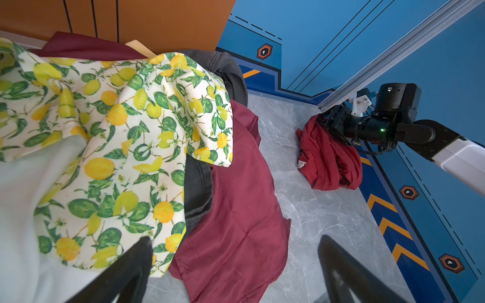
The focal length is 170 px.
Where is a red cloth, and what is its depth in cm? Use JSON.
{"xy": [332, 168], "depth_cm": 47.8}
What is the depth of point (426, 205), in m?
0.539
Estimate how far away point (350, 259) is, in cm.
7.4
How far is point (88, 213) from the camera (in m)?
0.162
